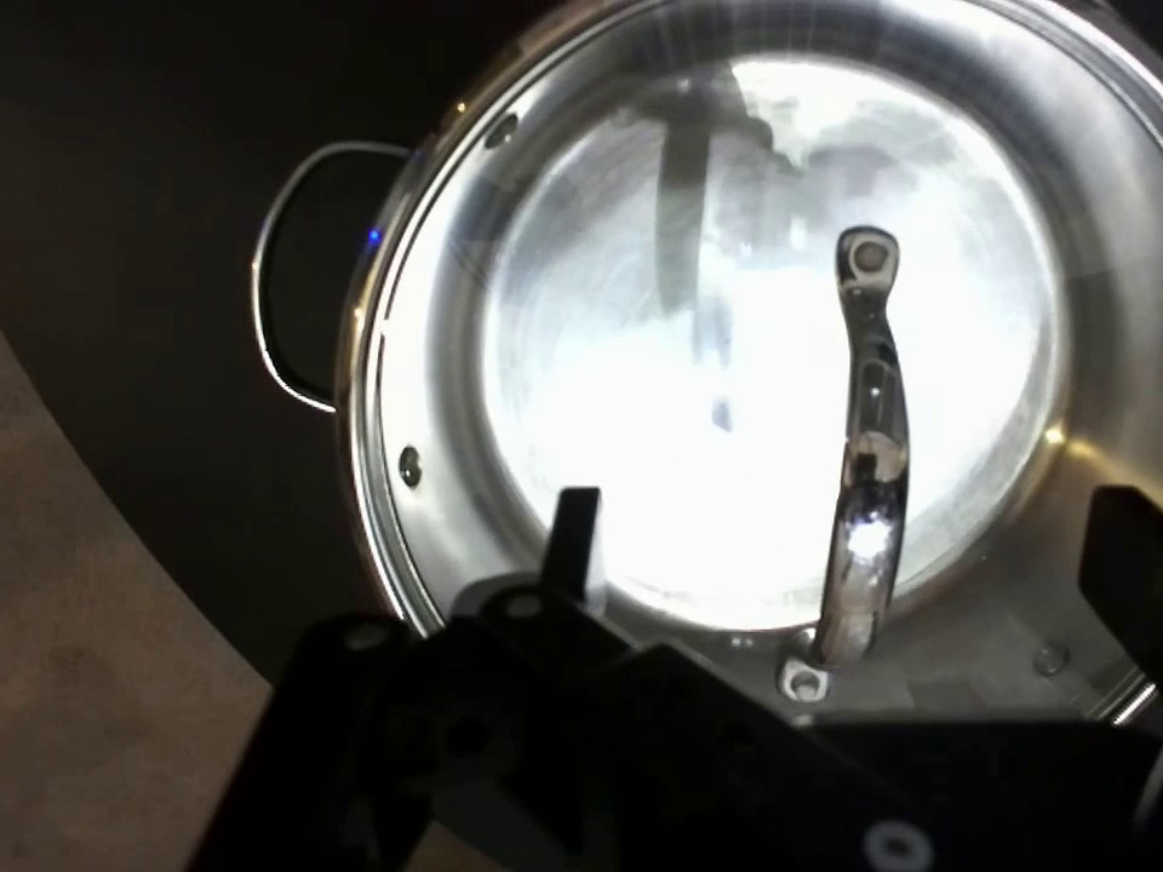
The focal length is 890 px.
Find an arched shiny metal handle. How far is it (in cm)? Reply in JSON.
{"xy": [875, 462], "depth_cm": 18.2}
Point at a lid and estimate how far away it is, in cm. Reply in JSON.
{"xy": [616, 337], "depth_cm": 34.1}
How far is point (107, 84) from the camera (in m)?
0.314
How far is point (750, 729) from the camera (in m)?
0.086
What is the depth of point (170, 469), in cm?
35.4
